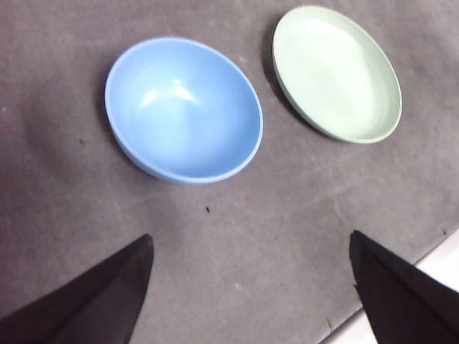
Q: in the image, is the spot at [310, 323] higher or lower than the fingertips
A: Lower
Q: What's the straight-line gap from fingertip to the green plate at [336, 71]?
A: 41 centimetres
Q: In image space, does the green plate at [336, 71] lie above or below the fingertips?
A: Above
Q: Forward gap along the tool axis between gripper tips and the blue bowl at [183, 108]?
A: 24 centimetres
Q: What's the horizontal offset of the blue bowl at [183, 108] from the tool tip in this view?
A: Left 7 centimetres
